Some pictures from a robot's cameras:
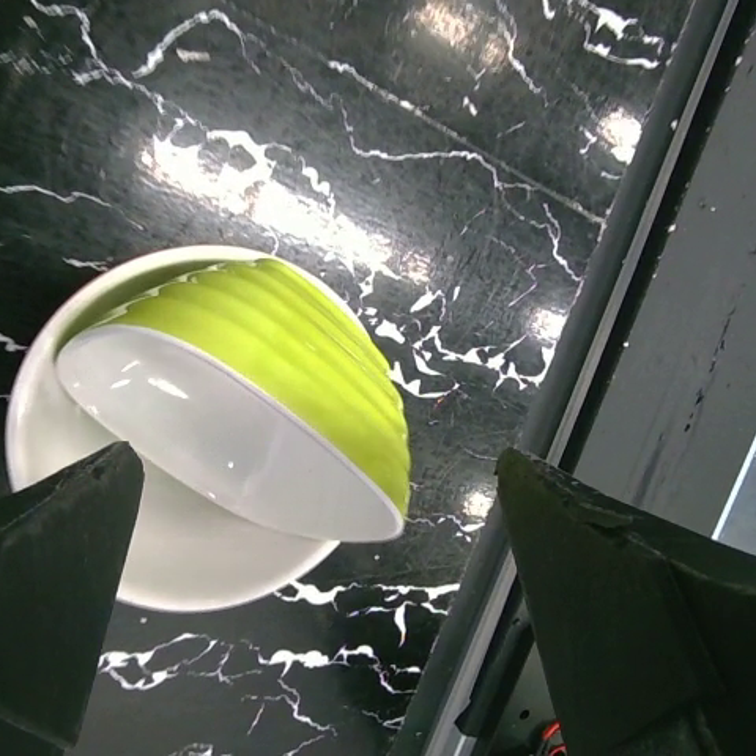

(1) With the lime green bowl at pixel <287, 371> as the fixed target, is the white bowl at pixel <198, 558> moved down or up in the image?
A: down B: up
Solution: B
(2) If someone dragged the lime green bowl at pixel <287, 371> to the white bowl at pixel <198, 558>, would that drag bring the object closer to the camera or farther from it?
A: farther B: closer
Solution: A
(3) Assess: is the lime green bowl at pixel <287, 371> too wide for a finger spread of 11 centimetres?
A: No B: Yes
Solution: A
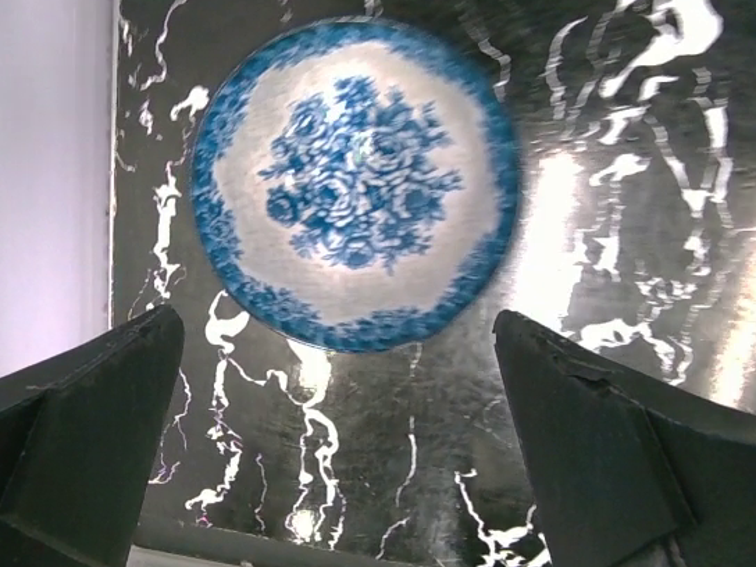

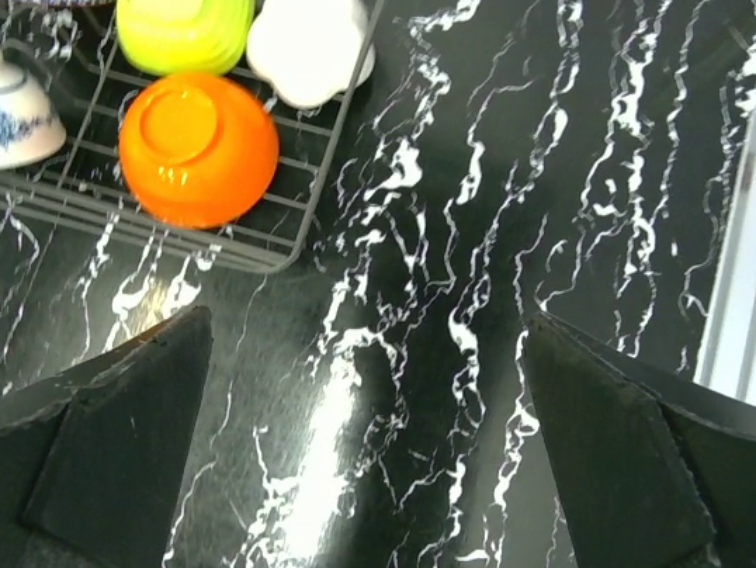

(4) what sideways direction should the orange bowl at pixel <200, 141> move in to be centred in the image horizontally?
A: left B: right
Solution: B
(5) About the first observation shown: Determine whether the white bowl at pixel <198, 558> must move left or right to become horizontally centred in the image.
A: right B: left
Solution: A
